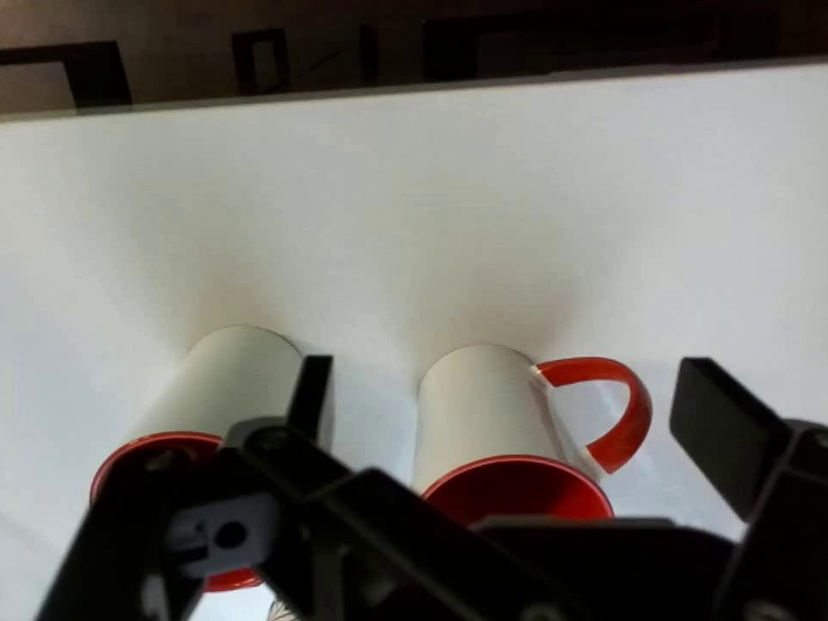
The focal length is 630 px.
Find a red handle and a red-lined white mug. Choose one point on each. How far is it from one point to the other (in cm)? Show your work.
Red handle: pixel (614, 447), depth ≈ 27.7 cm
Red-lined white mug: pixel (479, 421), depth ≈ 29.5 cm
Gap in the image plane ≈ 5.7 cm
Depth gap = 29.5 − 27.7 = 1.8 cm
Total distance = √(gap in the image plane² + depth gap²) = √(5.7² + 1.8²) = 6.0 cm
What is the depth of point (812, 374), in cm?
37.1
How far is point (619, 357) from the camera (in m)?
0.368
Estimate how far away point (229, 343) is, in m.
0.339
